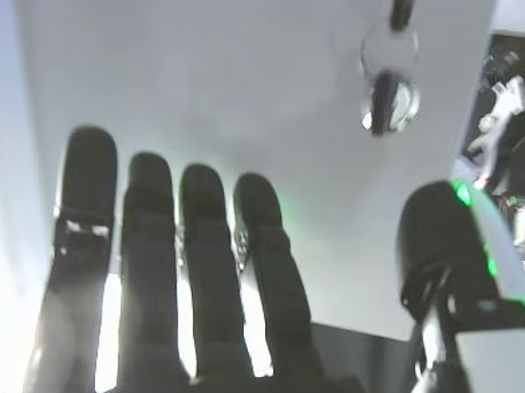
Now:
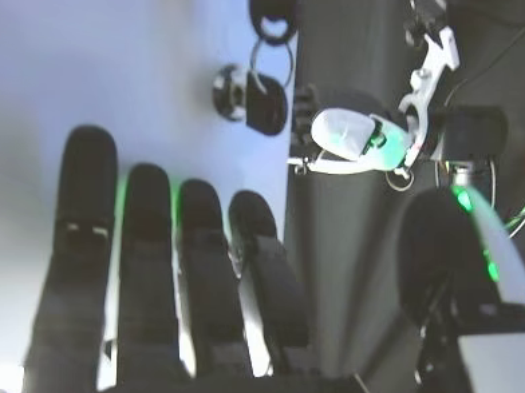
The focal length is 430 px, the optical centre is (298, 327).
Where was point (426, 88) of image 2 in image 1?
[494, 131]
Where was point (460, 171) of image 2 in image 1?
[522, 208]
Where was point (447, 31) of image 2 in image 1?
[518, 78]
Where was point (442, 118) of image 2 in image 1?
[508, 160]
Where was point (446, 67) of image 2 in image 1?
[515, 111]
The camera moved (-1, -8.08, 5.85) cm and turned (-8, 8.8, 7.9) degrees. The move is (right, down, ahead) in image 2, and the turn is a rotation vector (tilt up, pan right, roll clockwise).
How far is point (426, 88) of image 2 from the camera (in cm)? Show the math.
In image 1: (494, 131)
Lens distortion: too large to triangulate
Depth by eye ≈ 38.9 cm
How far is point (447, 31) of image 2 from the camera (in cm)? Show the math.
In image 1: (518, 78)
Lens distortion: too large to triangulate
Depth by eye ≈ 34.2 cm
